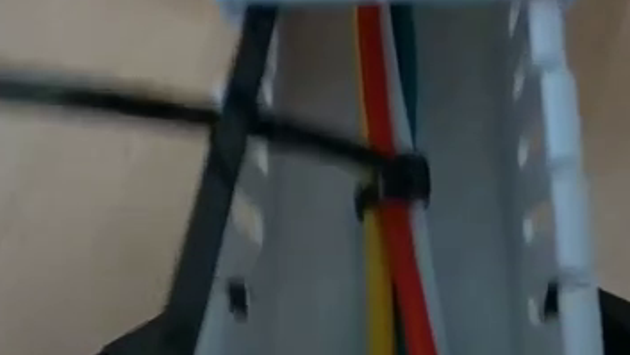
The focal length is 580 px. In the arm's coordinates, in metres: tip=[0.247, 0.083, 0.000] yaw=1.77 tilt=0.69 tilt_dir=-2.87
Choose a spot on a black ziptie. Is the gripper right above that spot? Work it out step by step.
Black ziptie: pixel (391, 182)
Where the gripper would land: (405, 304)
Gap right in the picture ≈ -0.002 m
Gap up in the picture ≈ 0.021 m
Picture right, in the arm's axes = (cos(yaw), sin(yaw)) = (cos(1.77), sin(1.77)) = (-0.198, 0.980)
Picture up, in the arm's axes = (-sin(yaw), cos(yaw)) = (-0.980, -0.198)
Move = gap right × picture right + gap up × picture up = -0.002 × (-0.198, 0.980) + 0.021 × (-0.980, -0.198) = (-0.020, -0.006) m
New position = tip + move = (0.247, 0.083) + (-0.020, -0.006) = (0.227, 0.077) m
Length of the move = √((-0.020)² + (-0.006)²) = 0.021 m
Lined up (within 0.02 m)? 0.021 ≥ 0.02, so no
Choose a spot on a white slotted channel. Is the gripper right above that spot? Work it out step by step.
White slotted channel: pixel (561, 270)
Where the gripper would land: (405, 304)
Gap right in the picture ≈ 0.021 m
Gap up in the picture ≈ 0.000 m
Picture right, in the arm's axes = (cos(yaw), sin(yaw)) = (cos(1.77), sin(1.77)) = (-0.198, 0.980)
Picture up, in the arm's axes = (-sin(yaw), cos(yaw)) = (-0.980, -0.198)
Move = gap right × picture right + gap up × picture up = 0.021 × (-0.198, 0.980) + 0.000 × (-0.980, -0.198) = (-0.004, 0.021) m
New position = tip + move = (0.247, 0.083) + (-0.004, 0.021) = (0.243, 0.104) m
Length of the move = √((-0.004)² + 0.021²) = 0.021 m
Lined up (within 0.02 m)? 0.021 ≥ 0.02, so no
